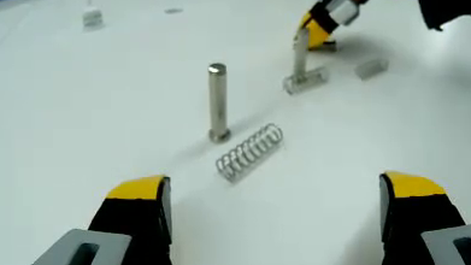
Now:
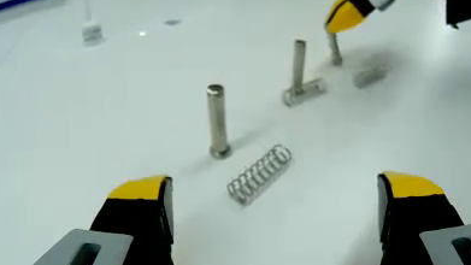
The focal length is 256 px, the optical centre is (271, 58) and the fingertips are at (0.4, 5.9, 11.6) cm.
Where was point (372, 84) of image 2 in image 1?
[373, 76]
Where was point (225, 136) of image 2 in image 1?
[225, 120]
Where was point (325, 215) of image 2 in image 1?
[324, 203]
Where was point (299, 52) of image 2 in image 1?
[301, 41]
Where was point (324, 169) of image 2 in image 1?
[324, 156]
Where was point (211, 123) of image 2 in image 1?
[211, 105]
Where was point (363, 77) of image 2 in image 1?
[365, 69]
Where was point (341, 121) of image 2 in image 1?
[342, 111]
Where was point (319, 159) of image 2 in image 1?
[319, 147]
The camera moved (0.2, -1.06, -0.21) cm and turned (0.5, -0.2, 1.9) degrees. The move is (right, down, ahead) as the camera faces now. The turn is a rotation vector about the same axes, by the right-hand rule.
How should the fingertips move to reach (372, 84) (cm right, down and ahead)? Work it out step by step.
Same point in image 1: (373, 76)
Lens distortion: small
Without the rotation = (373, 76) rotated by (-0.5, 0.2, -1.9) degrees = (375, 75)
Disparity in y = 75 - 84 = -9 px, too small to triangulate
Depth ~ 29.5 cm
Right of the camera ~ 12.3 cm
Down from the camera ~ 3.3 cm
From the fingertips = (right, down, depth) - fingertips = (12.3, 3.3, 29.5) - (0.4, 5.9, 11.6) = (11.9, -2.6, 17.9) cm
Between the fingers? no
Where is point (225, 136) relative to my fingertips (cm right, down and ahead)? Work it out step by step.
Same point in image 1: (225, 120)
Lens distortion: too large to triangulate
Depth ~ 17.8 cm
Right of the camera ~ -3.3 cm
Down from the camera ~ 5.7 cm
From the fingertips = (right, down, depth) - fingertips = (-3.3, 5.7, 17.8) - (0.4, 5.9, 11.6) = (-3.7, -0.2, 6.2) cm
Between the fingers? no
